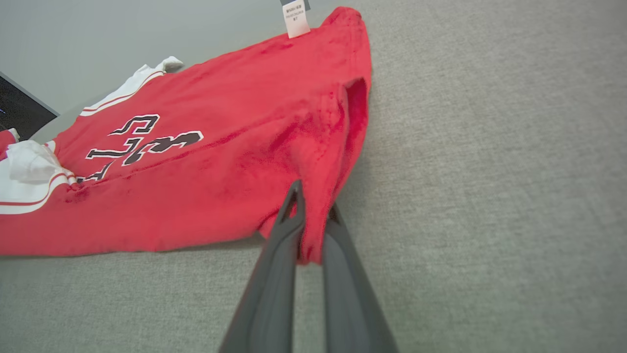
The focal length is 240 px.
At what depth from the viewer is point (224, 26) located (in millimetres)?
605

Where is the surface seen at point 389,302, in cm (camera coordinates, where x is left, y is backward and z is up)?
(-3.4, -10.4, -5.7)

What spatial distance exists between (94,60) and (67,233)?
787 mm

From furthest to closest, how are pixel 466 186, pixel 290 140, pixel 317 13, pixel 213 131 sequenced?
pixel 317 13, pixel 213 131, pixel 290 140, pixel 466 186

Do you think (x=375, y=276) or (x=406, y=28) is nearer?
(x=375, y=276)

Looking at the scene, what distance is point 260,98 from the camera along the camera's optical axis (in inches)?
7.91

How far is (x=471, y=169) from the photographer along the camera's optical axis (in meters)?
0.12

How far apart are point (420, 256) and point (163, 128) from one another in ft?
0.79

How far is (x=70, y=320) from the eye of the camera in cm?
15.6

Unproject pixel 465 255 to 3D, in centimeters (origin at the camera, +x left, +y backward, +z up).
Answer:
(-6.8, -10.4, -3.7)

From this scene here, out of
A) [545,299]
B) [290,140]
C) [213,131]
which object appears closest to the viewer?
[545,299]

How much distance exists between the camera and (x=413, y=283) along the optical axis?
105mm

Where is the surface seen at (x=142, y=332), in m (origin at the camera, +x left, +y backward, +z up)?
(0.100, -0.135, -0.094)

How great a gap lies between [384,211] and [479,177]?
50mm

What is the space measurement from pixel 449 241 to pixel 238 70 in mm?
238

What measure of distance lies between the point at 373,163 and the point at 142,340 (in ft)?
0.56

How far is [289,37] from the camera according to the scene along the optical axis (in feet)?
0.80

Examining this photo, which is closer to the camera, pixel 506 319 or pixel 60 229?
pixel 506 319

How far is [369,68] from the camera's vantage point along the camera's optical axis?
0.595ft

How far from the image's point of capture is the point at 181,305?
135 millimetres

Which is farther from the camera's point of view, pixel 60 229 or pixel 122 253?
pixel 60 229

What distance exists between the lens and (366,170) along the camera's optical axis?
140 millimetres

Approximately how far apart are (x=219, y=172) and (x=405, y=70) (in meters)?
0.15
